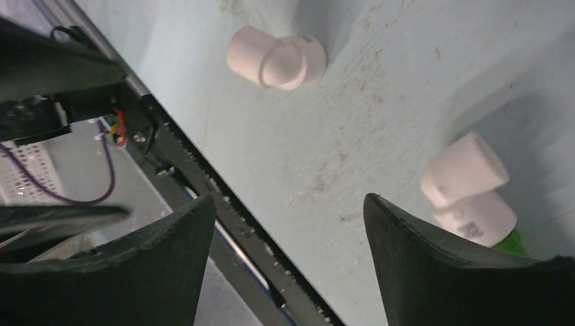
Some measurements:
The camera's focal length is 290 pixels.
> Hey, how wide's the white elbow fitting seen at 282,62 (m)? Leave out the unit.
0.032
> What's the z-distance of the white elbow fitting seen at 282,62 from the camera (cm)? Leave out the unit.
19.2
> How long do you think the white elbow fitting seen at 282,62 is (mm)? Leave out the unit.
71
